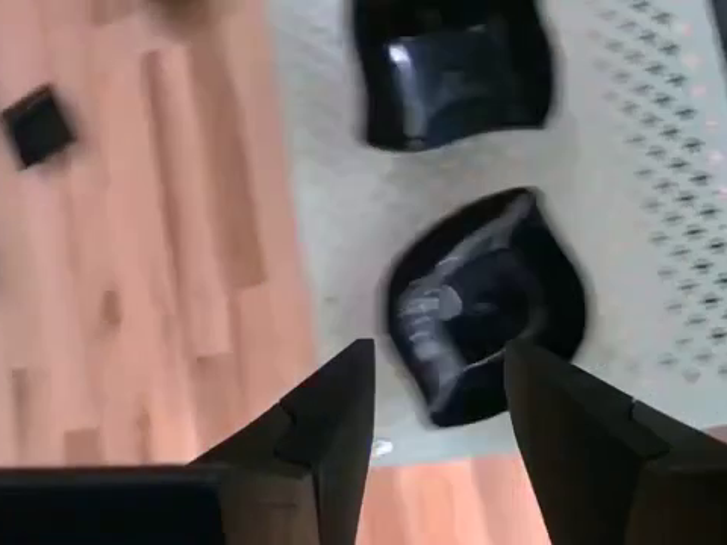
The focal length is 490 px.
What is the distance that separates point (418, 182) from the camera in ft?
0.811

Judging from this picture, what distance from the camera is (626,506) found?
0.190 feet

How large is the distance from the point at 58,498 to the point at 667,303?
23.8cm

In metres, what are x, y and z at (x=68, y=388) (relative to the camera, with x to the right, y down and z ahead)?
(-0.260, 0.103, 0.455)

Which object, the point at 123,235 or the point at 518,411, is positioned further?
the point at 123,235

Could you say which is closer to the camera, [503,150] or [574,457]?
[574,457]

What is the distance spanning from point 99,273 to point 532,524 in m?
0.415

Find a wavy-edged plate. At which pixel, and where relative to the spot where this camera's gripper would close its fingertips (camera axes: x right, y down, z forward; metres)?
(489,303), offset (0.039, -0.005, 0.114)

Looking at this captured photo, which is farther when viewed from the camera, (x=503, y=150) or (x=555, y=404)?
(x=503, y=150)

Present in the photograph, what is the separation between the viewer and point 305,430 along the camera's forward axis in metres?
0.067

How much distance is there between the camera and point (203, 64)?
0.443 meters

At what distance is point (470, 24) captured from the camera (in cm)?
22.0

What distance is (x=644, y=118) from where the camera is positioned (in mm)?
221

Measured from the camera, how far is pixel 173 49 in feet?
1.481

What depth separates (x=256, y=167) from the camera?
423 millimetres

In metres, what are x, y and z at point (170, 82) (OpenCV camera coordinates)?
(-0.170, -0.169, 0.450)

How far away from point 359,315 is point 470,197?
8.1 cm

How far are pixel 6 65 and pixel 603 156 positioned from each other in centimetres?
54.9
